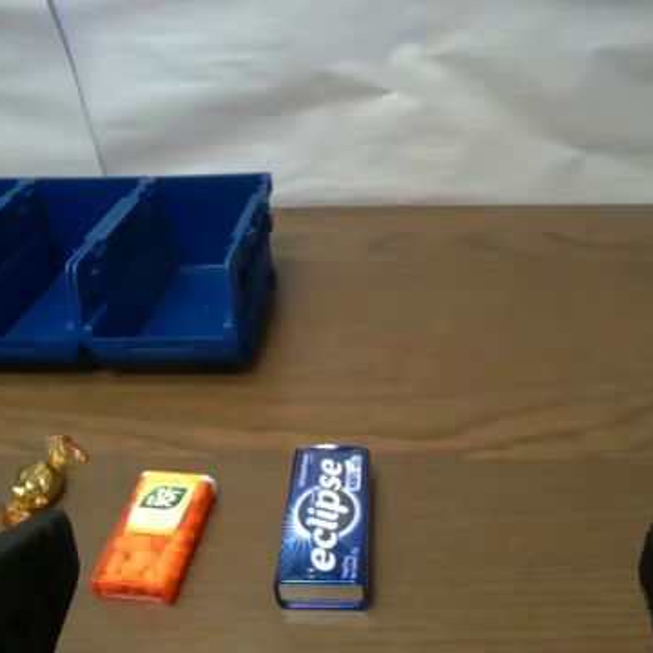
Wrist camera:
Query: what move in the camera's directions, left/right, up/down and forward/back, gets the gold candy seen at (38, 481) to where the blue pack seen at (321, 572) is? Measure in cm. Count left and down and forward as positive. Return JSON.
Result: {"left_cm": -15.2, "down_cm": 2.3, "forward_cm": -5.9}
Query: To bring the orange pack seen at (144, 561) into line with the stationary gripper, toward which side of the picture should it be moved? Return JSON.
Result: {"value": "right"}
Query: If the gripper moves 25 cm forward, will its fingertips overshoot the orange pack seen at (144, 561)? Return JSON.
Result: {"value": true}
